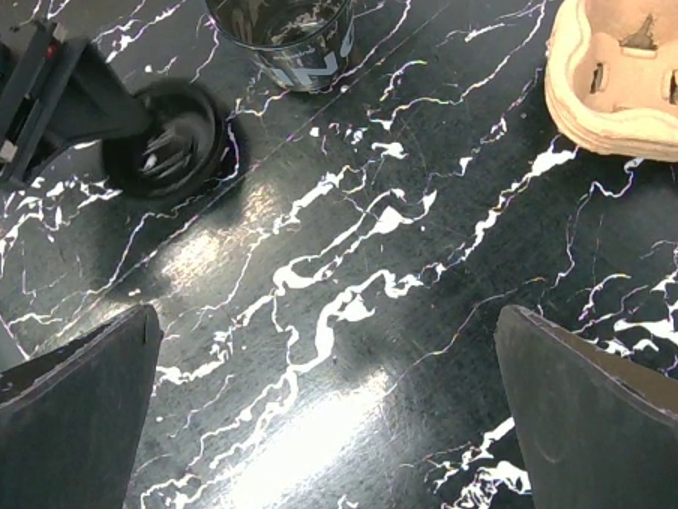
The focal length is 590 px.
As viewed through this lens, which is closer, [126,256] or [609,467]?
[609,467]

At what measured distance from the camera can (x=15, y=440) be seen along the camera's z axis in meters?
0.08

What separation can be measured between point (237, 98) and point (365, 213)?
0.12 metres

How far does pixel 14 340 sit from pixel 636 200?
1.407 feet

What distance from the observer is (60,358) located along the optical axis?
0.11 m

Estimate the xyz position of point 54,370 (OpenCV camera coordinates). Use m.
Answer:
(-0.048, 0.020, 0.099)

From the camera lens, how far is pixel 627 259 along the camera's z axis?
362mm

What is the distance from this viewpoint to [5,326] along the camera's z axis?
41.5 centimetres

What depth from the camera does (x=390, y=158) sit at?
1.285 ft

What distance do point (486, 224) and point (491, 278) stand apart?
0.04m

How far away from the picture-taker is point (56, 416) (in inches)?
3.73

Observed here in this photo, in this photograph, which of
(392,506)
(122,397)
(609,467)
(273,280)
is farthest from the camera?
(273,280)

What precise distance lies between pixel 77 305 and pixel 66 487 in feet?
1.12

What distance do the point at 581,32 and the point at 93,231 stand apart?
33.8cm

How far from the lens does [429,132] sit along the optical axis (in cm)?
39.0

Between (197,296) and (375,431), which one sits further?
(197,296)

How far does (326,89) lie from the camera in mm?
405

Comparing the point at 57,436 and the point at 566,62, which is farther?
the point at 566,62

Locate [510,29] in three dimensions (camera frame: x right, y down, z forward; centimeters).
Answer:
(11.6, -15.1, 39.2)

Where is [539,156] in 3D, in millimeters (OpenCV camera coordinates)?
(129, -63, 378)

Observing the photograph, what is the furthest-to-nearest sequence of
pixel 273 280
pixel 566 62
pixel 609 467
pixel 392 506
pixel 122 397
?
pixel 273 280
pixel 392 506
pixel 566 62
pixel 122 397
pixel 609 467

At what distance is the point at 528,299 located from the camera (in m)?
0.37

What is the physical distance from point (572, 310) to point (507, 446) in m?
0.09
